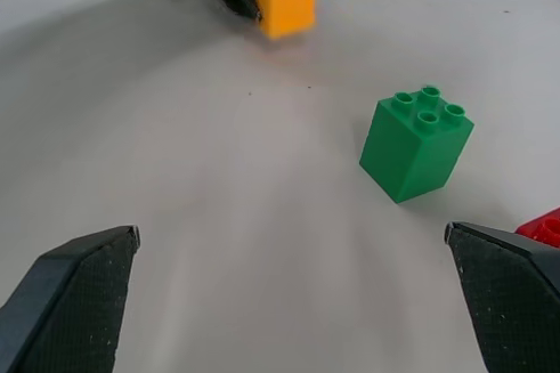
Q: If the camera pans left, will the green cube at pixel (419,131) drift toward the middle of the frame?
A: No
Q: Rotate the picture 90 degrees anticlockwise: which edge, top or bottom, is the green cube at pixel (419,131) now closer to?
A: Top
